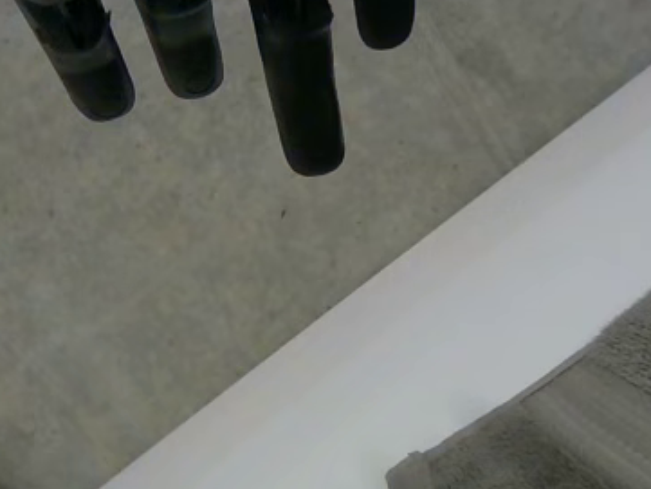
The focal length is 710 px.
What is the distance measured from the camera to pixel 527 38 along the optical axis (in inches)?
27.21

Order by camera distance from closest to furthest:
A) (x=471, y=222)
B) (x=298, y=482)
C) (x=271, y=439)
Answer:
(x=298, y=482) < (x=271, y=439) < (x=471, y=222)

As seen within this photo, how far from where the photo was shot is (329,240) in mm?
684

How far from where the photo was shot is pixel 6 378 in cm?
65.7

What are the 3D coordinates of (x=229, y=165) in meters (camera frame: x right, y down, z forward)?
(-0.084, -0.070, 0.664)

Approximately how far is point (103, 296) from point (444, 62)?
0.382m

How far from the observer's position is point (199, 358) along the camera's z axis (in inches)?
26.72

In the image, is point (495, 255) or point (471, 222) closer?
point (495, 255)

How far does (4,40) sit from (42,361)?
273 millimetres

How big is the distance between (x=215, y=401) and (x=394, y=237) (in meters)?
0.230

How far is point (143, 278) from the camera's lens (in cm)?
66.4

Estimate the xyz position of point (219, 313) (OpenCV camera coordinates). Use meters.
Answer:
(-0.098, 0.065, 0.677)

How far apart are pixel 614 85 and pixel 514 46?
0.115 metres

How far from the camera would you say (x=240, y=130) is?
0.662 metres

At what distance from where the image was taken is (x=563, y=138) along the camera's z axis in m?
0.679

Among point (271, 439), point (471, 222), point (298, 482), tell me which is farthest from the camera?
point (471, 222)

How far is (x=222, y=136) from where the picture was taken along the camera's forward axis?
0.661m

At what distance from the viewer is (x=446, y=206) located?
69.5 cm

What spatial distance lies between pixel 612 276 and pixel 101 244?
45.3cm

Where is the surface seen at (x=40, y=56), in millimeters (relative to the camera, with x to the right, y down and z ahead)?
(-233, -154, 634)

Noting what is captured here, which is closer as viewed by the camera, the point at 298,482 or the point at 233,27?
the point at 298,482

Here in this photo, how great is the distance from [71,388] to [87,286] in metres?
0.097
